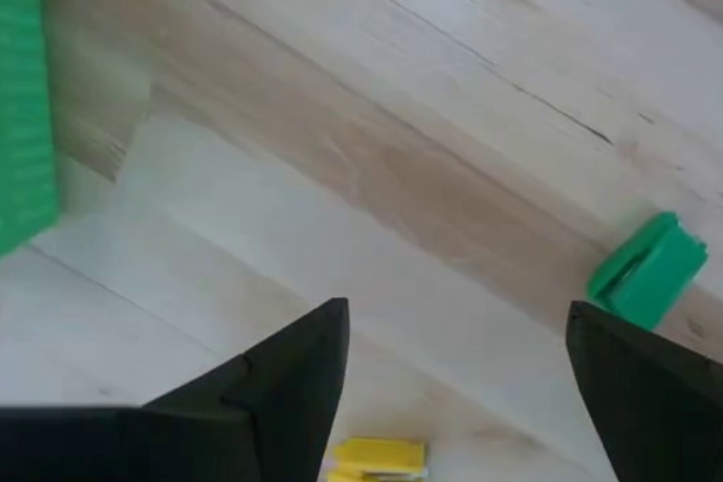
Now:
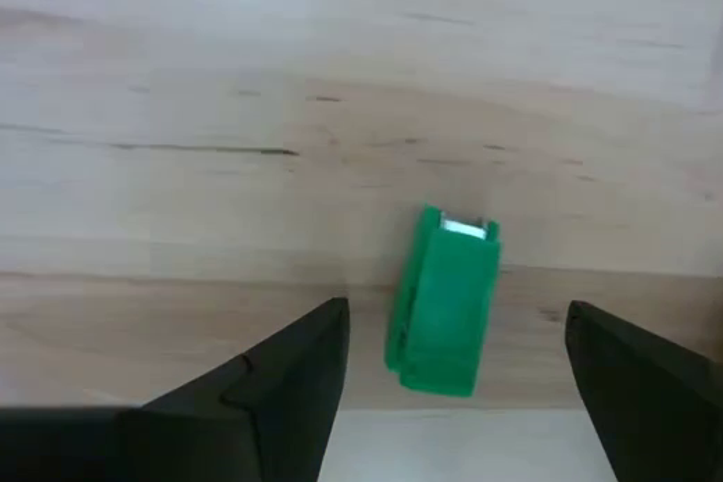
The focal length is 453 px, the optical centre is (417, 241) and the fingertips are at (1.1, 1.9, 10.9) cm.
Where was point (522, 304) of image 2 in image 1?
[679, 310]
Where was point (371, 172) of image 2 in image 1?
[644, 175]
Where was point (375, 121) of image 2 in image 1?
[666, 146]
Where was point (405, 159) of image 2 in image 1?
[670, 178]
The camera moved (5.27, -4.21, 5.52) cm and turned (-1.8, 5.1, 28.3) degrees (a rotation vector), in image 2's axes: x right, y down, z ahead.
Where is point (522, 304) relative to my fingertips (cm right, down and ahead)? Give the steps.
Match in image 1: (679, 310)
Lens distortion: small
With the camera's turn undone = (679, 310) rotated by (1.8, -5.1, -28.3) degrees = (627, 177)
Parallax in y = 177 - 304 = -127 px
Pixels from centre = 177 - 241 = -64 px
Depth = (focal length · move down - pixels from centre · move ahead) / parallax = (453 · (-4.21) - (-64) · 5.52) / (-127) = (-1907.13 - (-353.28)) / (-127) = -1553.85 / (-127) = 12.2 cm
Right of the camera = (x - centre x) · depth / focal length = (522 - 417) · 12.2 / 453 = 2.8 cm
Down from the camera = (y - centre y) · depth / focal length = (304 - 241) · 12.2 / 453 = 1.7 cm
Offset = (right, down, depth) - fingertips = (2.8, 1.7, 12.2) - (1.1, 1.9, 10.9) = (1.7, -0.2, 1.3) cm
Between the fingers? maybe
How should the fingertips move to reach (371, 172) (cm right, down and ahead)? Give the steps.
Match in image 1: (644, 175)
Lens distortion: small
With the camera's turn undone = (644, 175) rotated by (1.8, -5.1, -28.3) degrees = (539, 76)
Parallax in x = 539 - 371 = 168 px
Pixels from centre = 539 - 417 = 122 px
Depth = (focal length · move right - pixels from centre · move ahead) / parallax = (453 · 5.27 - 122 · 5.52) / 168 = (2387.31 - 673.44) / 168 = 1713.87 / 168 = 10.2 cm
Right of the camera = (x - centre x) · depth / focal length = (371 - 417) · 10.2 / 453 = -1.0 cm
Down from the camera = (y - centre y) · depth / focal length = (172 - 241) · 10.2 / 453 = -1.6 cm
Offset = (right, down, depth) - fingertips = (-1.0, -1.6, 10.2) - (1.1, 1.9, 10.9) = (-2.1, -3.5, -0.7) cm
Between the fingers? no
